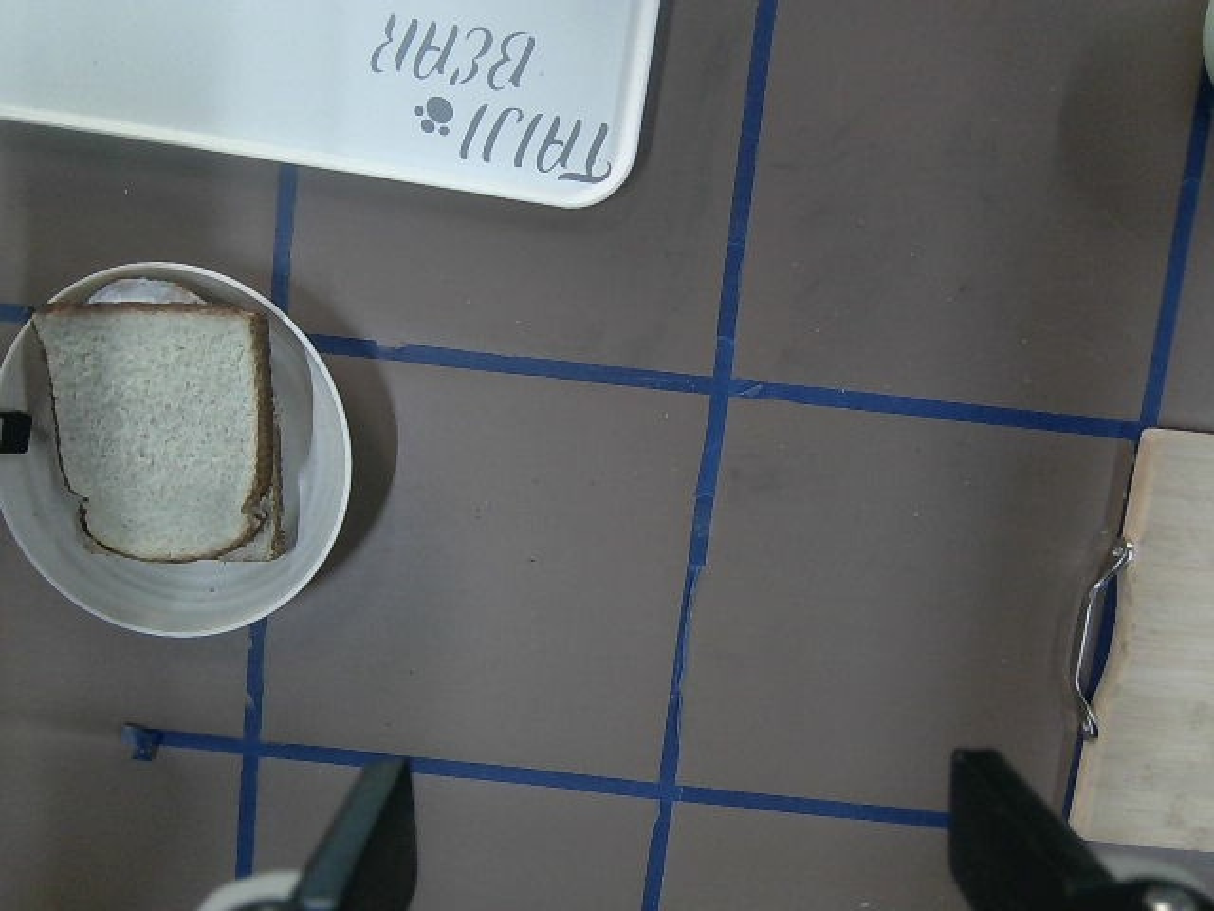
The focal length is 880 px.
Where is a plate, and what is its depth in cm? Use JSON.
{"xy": [209, 596], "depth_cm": 49.6}
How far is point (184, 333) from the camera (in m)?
0.442
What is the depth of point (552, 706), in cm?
51.2
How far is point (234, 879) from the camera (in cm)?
53.0
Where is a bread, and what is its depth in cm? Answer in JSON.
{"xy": [162, 397], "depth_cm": 44.8}
